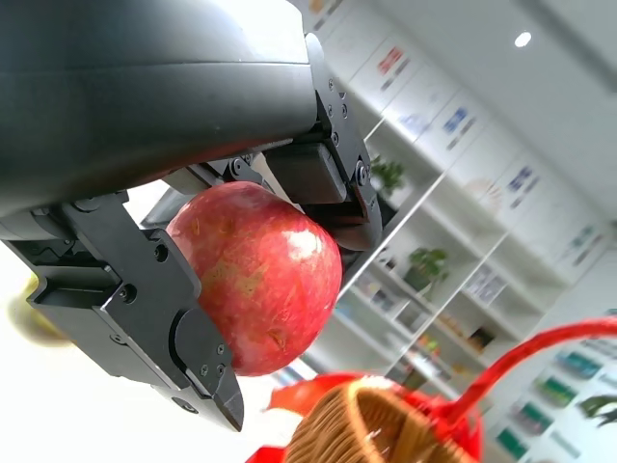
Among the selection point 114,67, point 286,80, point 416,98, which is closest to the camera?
point 114,67

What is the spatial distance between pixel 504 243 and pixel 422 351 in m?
1.291

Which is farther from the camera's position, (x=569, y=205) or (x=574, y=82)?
(x=569, y=205)

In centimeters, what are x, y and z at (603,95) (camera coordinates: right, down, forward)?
(191.5, -90.4, 250.3)

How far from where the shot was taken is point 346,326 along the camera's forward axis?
11.648 feet

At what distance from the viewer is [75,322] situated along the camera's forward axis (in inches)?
3.07

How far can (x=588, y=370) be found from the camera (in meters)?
2.781

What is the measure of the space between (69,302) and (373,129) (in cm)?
363.7

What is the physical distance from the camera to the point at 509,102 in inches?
123.69

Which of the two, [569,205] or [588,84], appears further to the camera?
[569,205]

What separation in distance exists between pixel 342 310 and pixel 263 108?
139.93 inches

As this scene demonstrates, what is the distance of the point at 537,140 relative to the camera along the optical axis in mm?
3250

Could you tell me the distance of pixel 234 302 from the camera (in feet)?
0.365

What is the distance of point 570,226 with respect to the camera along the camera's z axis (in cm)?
342.7

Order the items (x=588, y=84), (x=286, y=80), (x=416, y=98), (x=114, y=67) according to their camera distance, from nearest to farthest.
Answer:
(x=114, y=67), (x=286, y=80), (x=588, y=84), (x=416, y=98)

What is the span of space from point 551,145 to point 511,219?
0.699 meters

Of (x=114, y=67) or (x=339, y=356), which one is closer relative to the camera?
(x=114, y=67)

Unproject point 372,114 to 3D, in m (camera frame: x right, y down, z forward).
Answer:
(0.525, -1.046, 3.402)

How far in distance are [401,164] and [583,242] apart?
1790 millimetres

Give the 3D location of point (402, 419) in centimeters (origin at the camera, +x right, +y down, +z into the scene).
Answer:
(6.5, 13.8, 27.9)

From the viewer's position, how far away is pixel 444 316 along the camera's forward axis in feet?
12.225

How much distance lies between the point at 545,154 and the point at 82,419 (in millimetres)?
3879

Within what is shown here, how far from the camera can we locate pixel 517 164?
11.097 ft
